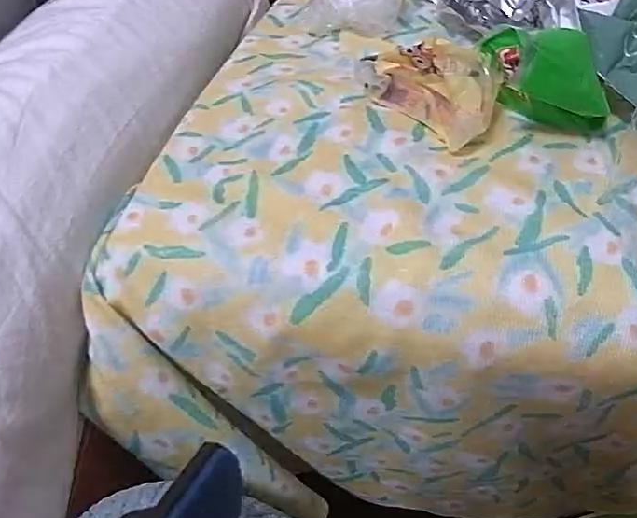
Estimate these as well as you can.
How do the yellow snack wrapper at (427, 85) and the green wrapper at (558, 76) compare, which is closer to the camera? the green wrapper
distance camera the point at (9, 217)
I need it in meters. 0.224 m
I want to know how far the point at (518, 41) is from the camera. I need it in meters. 0.254 m
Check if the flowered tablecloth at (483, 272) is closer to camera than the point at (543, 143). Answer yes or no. yes
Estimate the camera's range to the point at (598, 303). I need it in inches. 7.6 in
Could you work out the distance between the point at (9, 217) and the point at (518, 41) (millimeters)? 246 mm
